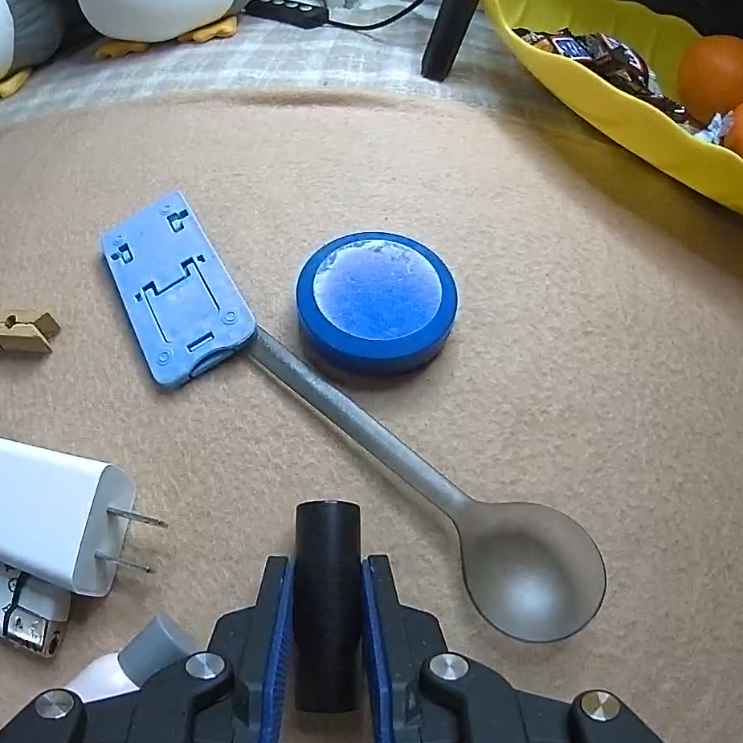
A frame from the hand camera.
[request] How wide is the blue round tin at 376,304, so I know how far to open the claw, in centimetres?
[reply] 4.9 cm
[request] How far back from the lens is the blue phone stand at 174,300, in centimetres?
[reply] 15.3 cm
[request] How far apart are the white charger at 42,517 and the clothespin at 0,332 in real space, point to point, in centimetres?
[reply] 8.3 cm
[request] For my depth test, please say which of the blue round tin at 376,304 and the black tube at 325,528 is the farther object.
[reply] the blue round tin
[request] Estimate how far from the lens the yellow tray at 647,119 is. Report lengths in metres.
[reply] 0.134 m
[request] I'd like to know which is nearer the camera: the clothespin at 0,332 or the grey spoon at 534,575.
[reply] the grey spoon
